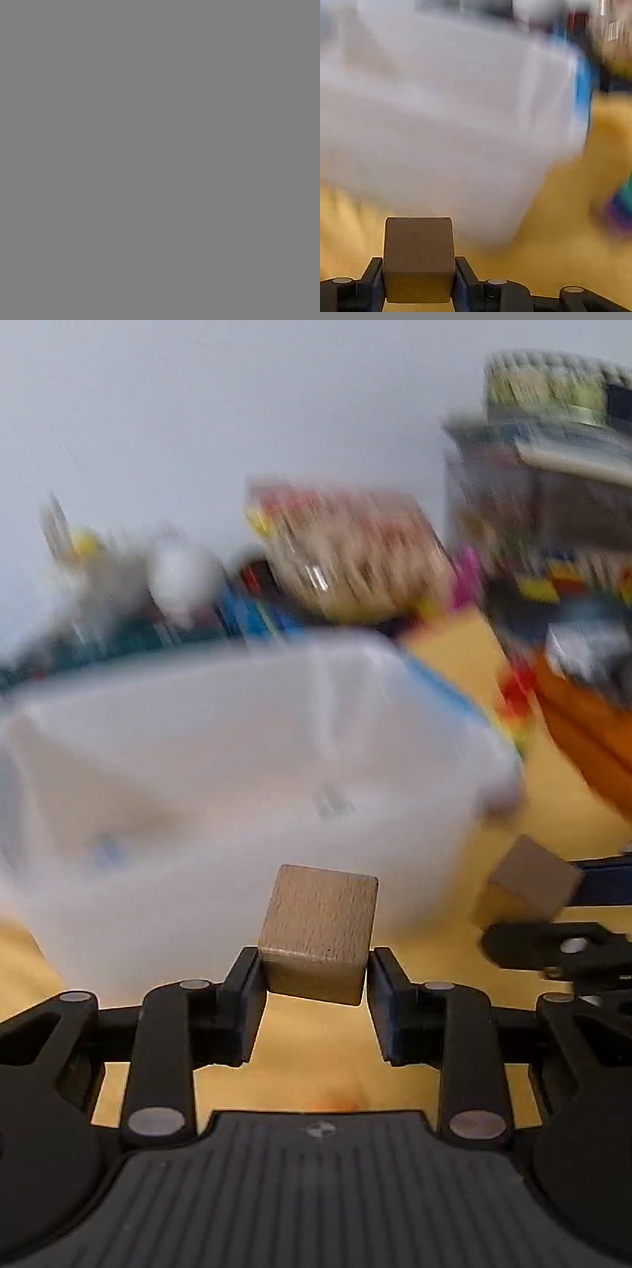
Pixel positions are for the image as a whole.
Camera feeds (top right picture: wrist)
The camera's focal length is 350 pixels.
(1) The bin at (423, 122) — depth in cm? Leave out the unit.
Solution: 21.7
(2) The spot at (511, 291) — depth in cm? Leave out the unit.
Solution: 9.4
(3) The spot at (462, 88) — depth in cm? Leave out the unit.
Solution: 36.5
